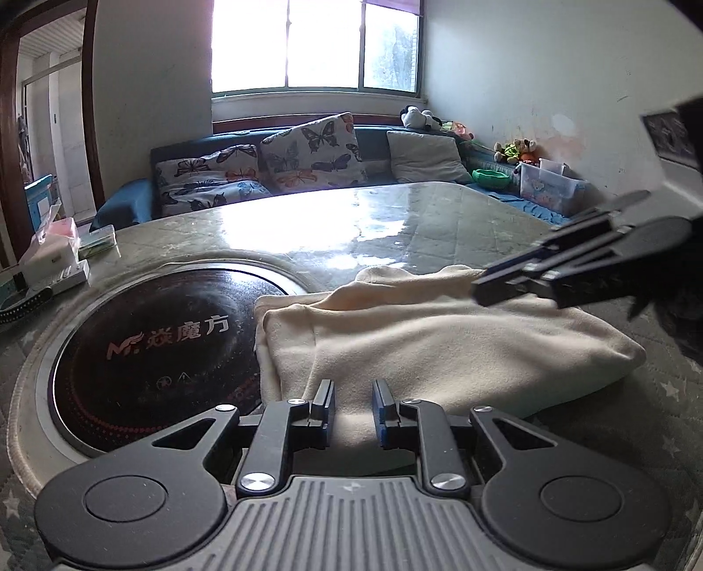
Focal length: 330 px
> Looking at this photo, what's the depth of the cream garment at x=439, y=342?
Approx. 18.7 cm.
> Figure out whether the surface at x=230, y=71 or the quilted table at x=395, y=220 is nearer the camera.
The quilted table at x=395, y=220.
> Give the depth of the surface at x=470, y=279 relative to the camera.
Approx. 26.1 cm.
> From where the camera stands, is the round black cooktop at x=154, y=347 or the surface at x=439, y=336 closer?
The surface at x=439, y=336.
